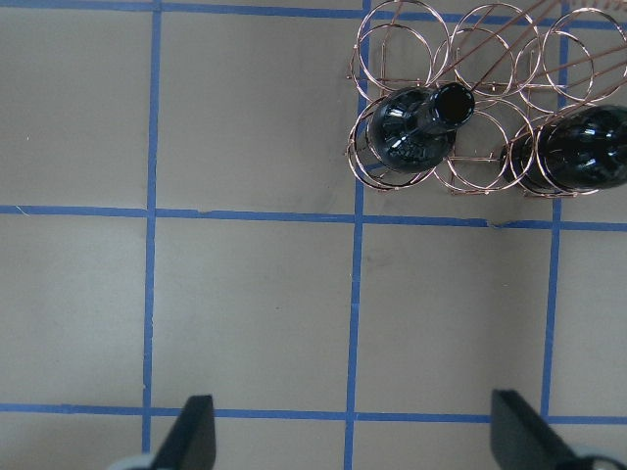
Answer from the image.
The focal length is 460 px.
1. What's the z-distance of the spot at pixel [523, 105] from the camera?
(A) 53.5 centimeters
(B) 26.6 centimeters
(A) 53.5 centimeters
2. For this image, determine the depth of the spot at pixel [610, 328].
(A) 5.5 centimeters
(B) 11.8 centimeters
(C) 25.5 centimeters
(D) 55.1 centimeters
(D) 55.1 centimeters
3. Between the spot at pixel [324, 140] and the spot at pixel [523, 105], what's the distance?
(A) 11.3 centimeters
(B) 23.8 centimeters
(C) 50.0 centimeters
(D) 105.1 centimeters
(B) 23.8 centimeters
